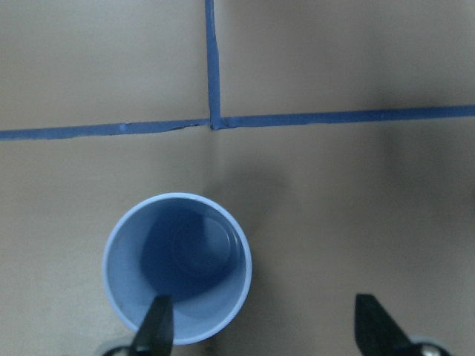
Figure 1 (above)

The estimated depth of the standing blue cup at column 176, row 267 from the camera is 27cm.
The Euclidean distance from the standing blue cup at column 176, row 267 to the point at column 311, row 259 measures 11cm.
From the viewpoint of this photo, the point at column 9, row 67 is 30cm away.
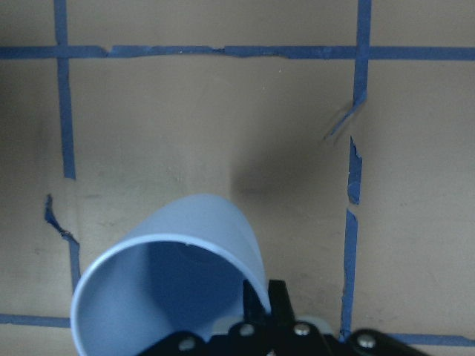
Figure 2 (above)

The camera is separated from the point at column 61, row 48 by 27cm.
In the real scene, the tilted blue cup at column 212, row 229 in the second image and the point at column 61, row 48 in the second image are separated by 22cm, point to point.
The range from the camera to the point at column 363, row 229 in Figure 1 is 28cm.
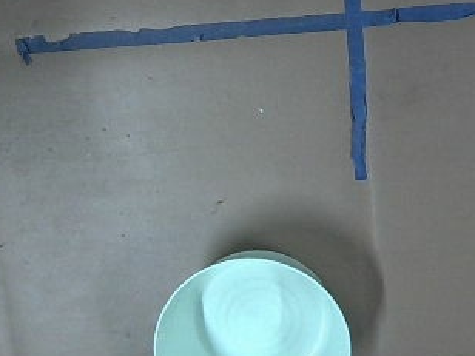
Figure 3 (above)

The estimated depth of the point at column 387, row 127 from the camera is 44cm.
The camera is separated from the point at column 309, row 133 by 44cm.
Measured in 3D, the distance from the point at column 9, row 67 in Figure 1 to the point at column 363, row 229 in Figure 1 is 33cm.
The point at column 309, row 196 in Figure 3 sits 46cm from the camera.
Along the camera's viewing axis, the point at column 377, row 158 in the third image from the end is 29cm out.
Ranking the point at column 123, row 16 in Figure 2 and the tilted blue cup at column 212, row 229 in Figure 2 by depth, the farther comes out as the point at column 123, row 16 in Figure 2.
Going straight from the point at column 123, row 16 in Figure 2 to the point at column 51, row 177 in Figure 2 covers 15cm.
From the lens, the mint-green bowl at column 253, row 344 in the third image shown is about 48cm away.
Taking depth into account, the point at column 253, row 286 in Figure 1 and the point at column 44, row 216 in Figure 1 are 18cm apart.
